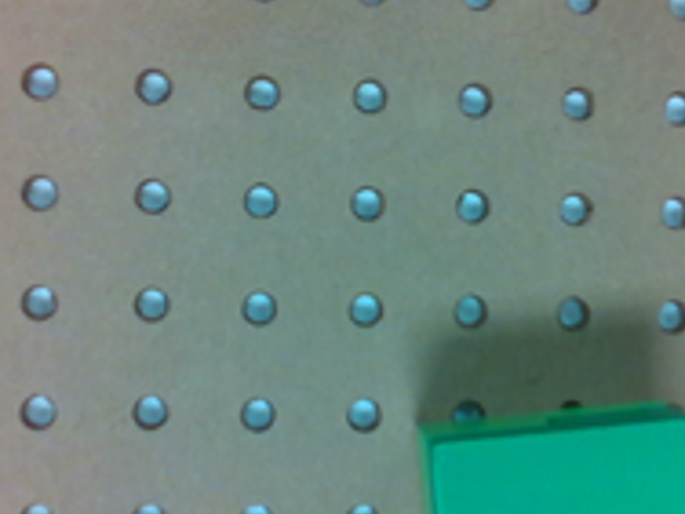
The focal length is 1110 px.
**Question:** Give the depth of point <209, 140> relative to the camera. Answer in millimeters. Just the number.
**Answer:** 266

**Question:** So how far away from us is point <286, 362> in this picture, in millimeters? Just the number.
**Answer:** 267

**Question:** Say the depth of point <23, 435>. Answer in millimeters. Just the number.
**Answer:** 263

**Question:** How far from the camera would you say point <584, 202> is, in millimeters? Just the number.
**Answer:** 271

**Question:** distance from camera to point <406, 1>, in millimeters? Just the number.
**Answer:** 268

